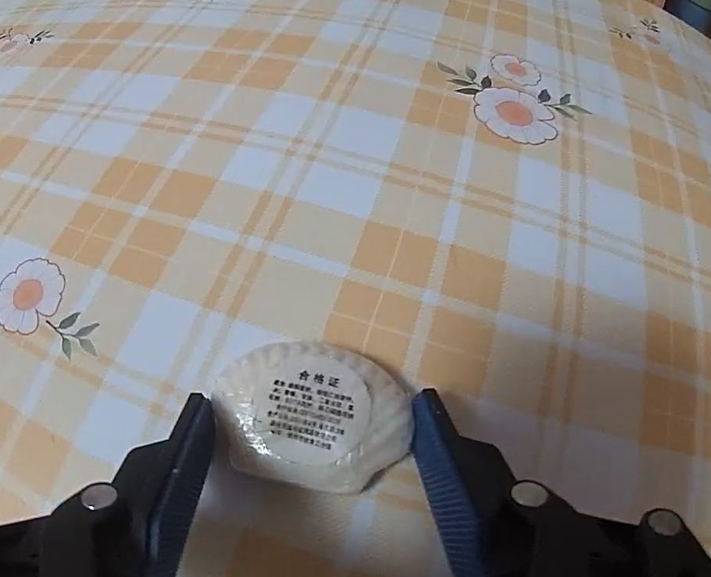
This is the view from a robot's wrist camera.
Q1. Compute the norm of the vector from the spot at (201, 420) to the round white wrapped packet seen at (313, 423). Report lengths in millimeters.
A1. 27 millimeters.

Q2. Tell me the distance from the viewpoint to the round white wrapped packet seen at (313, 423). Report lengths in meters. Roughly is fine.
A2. 0.12 meters.

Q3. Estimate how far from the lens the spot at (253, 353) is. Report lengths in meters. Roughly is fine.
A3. 0.13 meters.

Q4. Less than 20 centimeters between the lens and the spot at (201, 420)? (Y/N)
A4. Y.

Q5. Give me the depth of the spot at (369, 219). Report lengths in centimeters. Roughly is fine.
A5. 16 centimeters.

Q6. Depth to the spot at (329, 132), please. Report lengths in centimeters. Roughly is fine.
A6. 18 centimeters.

